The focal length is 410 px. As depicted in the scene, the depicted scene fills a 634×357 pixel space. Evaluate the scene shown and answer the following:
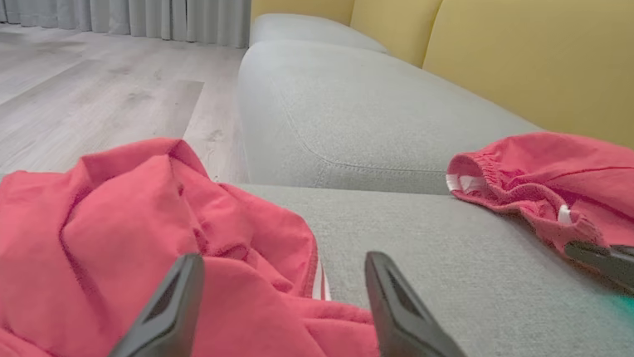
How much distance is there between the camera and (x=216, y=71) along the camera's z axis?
98.43 inches

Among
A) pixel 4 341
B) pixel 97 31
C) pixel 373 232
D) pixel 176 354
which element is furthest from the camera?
pixel 97 31

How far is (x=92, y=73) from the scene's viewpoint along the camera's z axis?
6.861 ft

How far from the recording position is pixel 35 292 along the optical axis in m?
0.143

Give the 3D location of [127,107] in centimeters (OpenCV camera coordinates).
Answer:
(-79.0, -29.6, 168.2)

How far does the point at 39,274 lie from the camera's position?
0.469ft

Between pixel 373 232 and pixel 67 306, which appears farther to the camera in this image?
pixel 373 232

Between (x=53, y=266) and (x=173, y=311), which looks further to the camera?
(x=53, y=266)

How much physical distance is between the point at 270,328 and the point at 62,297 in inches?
3.17

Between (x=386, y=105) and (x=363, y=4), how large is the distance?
6.169ft

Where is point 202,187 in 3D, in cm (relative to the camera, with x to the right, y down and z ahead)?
(-5.9, 0.5, 20.6)

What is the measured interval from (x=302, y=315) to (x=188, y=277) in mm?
83

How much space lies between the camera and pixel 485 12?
127.7 centimetres

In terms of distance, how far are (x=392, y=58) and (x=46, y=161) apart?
1094 millimetres

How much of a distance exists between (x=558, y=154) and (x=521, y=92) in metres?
0.740

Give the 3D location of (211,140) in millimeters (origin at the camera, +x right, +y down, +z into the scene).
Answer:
(-380, -134, 1466)

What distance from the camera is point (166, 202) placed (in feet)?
0.459

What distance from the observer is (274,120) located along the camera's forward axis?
0.785m

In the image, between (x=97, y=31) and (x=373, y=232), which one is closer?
(x=373, y=232)

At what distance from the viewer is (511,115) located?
0.878 metres

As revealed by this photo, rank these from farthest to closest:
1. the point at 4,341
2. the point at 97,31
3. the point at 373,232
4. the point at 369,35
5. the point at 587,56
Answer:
the point at 97,31
the point at 369,35
the point at 587,56
the point at 373,232
the point at 4,341

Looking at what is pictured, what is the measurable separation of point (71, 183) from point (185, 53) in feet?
9.777

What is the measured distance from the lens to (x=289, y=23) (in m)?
2.160
